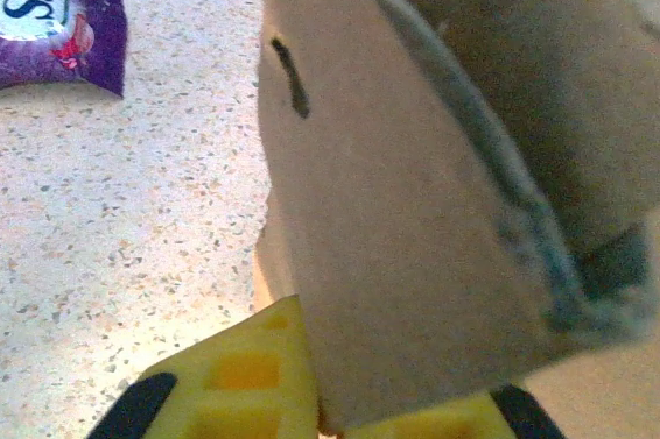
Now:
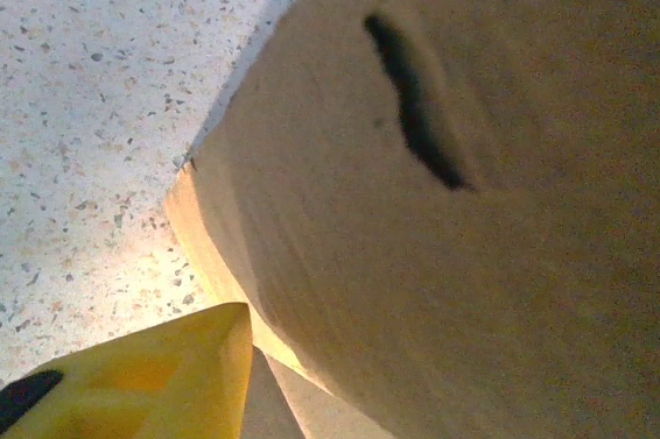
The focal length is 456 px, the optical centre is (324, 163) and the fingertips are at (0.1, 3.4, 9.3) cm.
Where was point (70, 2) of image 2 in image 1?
[27, 154]
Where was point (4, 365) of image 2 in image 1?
out of view
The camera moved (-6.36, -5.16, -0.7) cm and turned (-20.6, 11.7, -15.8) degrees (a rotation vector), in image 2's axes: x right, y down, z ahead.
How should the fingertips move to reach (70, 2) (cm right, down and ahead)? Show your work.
In image 1: (27, 154)
Lens distortion: small
Without the rotation = (27, 154) rotated by (20.6, -11.7, 15.8) degrees = (-135, -164)
Parallax in x = -135 - 70 = -205 px
Pixels from centre = -135 - 324 = -459 px
Depth = (focal length * move right - pixels from centre * move ahead) / parallax = (456 * (-6.36) - (-459) * (-0.7)) / (-205) = (-2900.16 - 321.3) / (-205) = -3221.46 / (-205) = 15.7 cm
Right of the camera ≈ -8.9 cm
Down from the camera ≈ -5.6 cm
Offset = (right, down, depth) - fingertips = (-8.9, -5.6, 15.7) - (0.1, 3.4, 9.3) = (-9.0, -9.0, 6.4) cm
If I closed now, would that point be between the fingertips? no
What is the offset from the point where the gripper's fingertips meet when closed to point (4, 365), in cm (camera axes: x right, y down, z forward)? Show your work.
In image 1: out of view, so can't triangulate
Estimated depth ≈ 13.1 cm
Right of the camera = (x - centre x) * depth / focal length = (4 - 324) * 13.1 / 456 = -9.2 cm
Down from the camera = (y - centre y) * depth / focal length = (365 - 163) * 13.1 / 456 = 5.8 cm
Offset = (right, down, depth) - fingertips = (-9.2, 5.8, 13.1) - (0.1, 3.4, 9.3) = (-9.3, 2.4, 3.8) cm
If I closed now, would that point be between the fingertips? no
